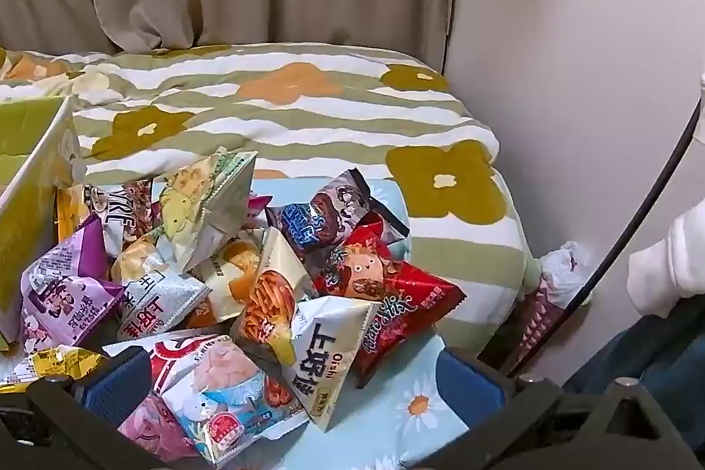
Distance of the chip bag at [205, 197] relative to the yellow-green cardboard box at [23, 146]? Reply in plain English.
My estimate is 351mm.
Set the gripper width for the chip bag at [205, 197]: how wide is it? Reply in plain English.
82mm wide.
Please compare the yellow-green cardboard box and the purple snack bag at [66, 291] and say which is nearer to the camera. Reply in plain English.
The purple snack bag sits closer.
